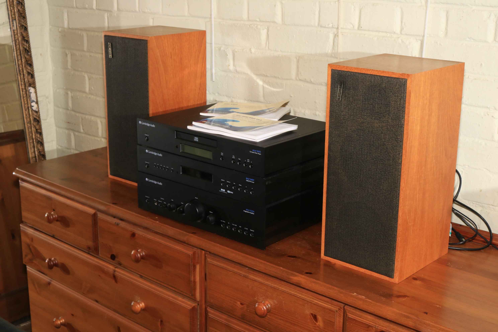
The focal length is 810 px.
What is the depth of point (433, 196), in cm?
183.3
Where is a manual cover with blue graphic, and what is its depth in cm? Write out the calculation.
Location: (243, 126)
Endpoints: (189, 126), (297, 128)
Apparent span = sqrt((297 - 189)^2 + (128 - 126)^2) = 108 px
Physical span ≈ 26.4 cm
Distance = focal length * physical span / apparent span = 810 * 26.4 / 108 = 198.0 cm
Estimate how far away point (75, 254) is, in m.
2.337
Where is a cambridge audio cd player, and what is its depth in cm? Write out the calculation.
Location: (230, 147)
Endpoints: (138, 133), (323, 151)
Apparent span = sqrt((323 - 138)^2 + (151 - 133)^2) = 186 px
Physical span ≈ 45.5 cm
Distance = focal length * physical span / apparent span = 810 * 45.5 / 186 = 198.1 cm
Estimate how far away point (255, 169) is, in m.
1.885
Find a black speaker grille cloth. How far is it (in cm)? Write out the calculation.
Location: (364, 169)
Endpoints: (361, 266), (366, 74)
Apparent span = sqrt((366 - 361)^2 + (266 - 74)^2) = 192 px
Physical span ≈ 42.1 cm
Distance = focal length * physical span / apparent span = 810 * 42.1 / 192 = 177.6 cm
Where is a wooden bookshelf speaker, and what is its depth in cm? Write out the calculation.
Location: (389, 162)
Endpoints: (379, 277), (401, 56)
Apparent span = sqrt((401 - 379)^2 + (277 - 56)^2) = 222 px
Physical span ≈ 48.6 cm
Distance = focal length * physical span / apparent span = 810 * 48.6 / 222 = 177.3 cm
